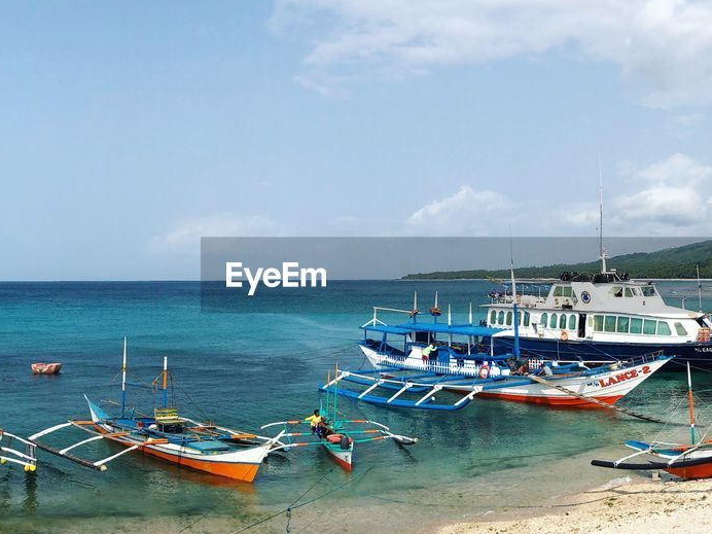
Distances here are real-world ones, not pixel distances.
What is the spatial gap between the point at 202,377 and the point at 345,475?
80.6 ft

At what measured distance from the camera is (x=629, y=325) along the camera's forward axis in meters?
41.2

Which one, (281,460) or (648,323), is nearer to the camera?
(281,460)

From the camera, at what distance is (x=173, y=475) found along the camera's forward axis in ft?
77.0

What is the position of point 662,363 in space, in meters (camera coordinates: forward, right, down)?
(33.70, 14.36, 4.55)

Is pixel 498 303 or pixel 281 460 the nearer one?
pixel 281 460

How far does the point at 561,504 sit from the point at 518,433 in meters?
9.67

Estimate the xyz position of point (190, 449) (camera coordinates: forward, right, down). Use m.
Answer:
(23.43, -5.15, 5.74)

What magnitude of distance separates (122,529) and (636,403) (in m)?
25.1

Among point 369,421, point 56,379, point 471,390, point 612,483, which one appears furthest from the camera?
point 56,379

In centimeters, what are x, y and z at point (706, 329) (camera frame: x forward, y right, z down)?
(3974, 1943, 350)

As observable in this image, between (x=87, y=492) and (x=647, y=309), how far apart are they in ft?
104

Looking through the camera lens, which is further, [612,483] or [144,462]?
[144,462]

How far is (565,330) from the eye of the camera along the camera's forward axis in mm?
43272

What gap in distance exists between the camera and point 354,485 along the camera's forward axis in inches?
880

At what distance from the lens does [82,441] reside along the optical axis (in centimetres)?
2558

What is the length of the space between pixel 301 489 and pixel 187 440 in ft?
14.7

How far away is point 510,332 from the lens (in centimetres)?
4130

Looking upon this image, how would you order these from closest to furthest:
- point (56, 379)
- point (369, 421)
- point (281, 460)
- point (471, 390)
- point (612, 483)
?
point (612, 483) < point (281, 460) < point (369, 421) < point (471, 390) < point (56, 379)

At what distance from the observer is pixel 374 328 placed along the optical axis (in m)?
43.9

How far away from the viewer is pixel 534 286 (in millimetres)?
46494

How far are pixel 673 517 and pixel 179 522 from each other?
1221 centimetres

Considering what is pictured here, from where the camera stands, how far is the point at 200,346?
64410 mm
